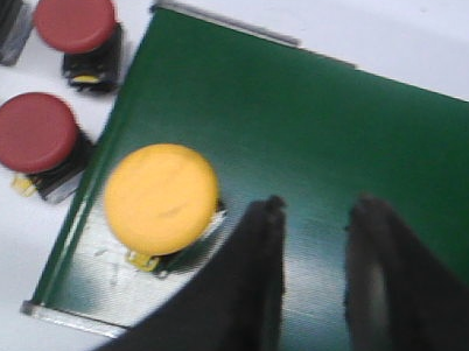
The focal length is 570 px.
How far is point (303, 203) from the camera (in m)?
0.28
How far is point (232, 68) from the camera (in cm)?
28.9
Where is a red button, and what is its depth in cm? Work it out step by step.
Pixel: (33, 131)
Edge pixels: (20, 96), (44, 170)
Size in pixels = sqrt((44 - 20)**2 + (170 - 96)**2) = 78 px
True size ~ 3.6 cm
Depth = focal length * true size / size in pixels = 570 * 3.6 / 78 = 26.3 cm
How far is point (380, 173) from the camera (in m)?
0.29
